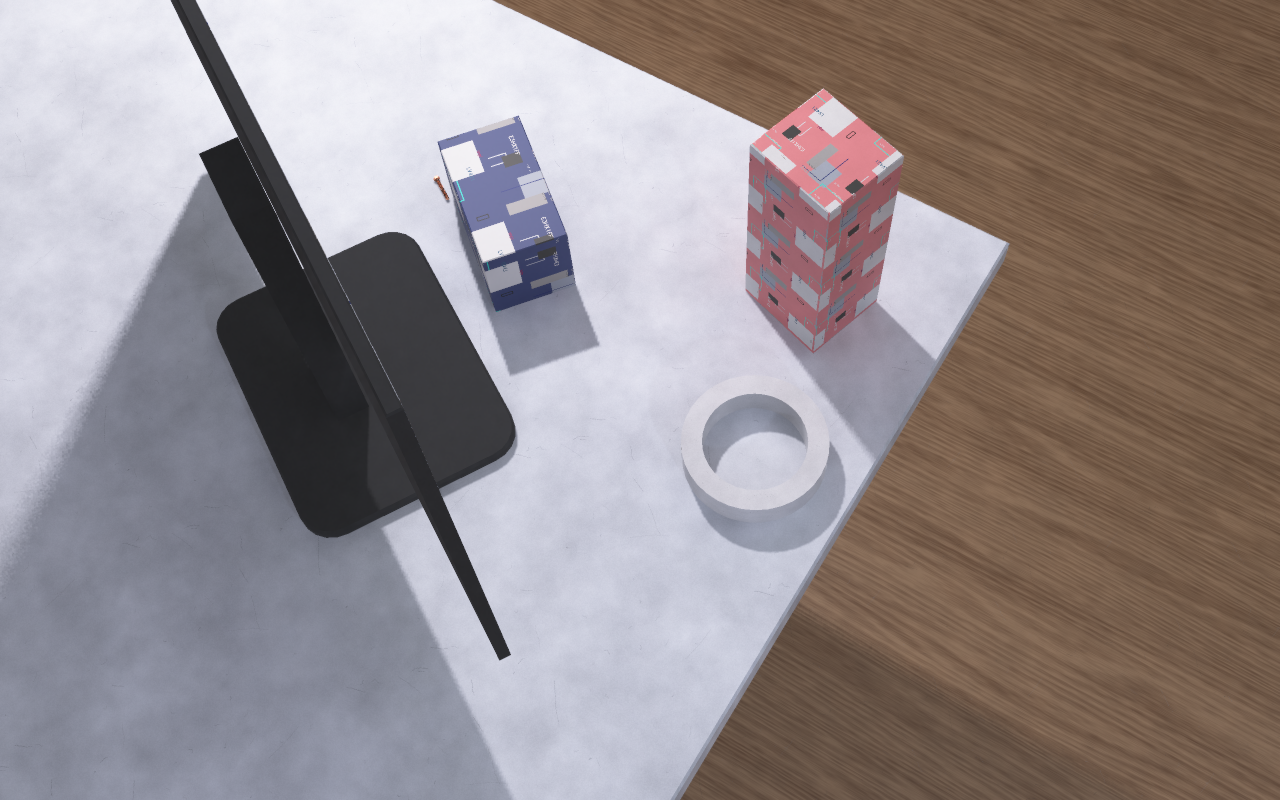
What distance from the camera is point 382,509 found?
1069mm

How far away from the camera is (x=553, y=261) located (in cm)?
111.4

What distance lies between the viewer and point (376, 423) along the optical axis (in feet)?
3.607

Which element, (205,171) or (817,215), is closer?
(817,215)

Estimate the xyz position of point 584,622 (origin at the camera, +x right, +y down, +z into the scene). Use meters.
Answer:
(-0.039, 0.155, 1.034)

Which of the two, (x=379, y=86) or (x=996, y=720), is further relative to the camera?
(x=996, y=720)

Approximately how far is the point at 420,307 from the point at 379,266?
5.1 cm

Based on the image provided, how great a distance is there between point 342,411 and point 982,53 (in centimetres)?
136.9

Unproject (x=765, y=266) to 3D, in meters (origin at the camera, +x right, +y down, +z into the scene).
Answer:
(0.092, -0.098, 1.084)

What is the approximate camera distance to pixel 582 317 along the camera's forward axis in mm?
1142

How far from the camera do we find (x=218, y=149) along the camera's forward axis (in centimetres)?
88.3

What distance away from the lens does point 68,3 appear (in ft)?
4.290

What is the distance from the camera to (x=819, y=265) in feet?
3.313

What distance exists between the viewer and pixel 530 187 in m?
1.109

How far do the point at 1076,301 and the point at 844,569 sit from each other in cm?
49.2

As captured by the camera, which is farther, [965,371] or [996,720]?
[965,371]

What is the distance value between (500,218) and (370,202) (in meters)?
0.155

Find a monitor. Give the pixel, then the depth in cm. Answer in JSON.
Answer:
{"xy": [402, 326], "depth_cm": 113.5}
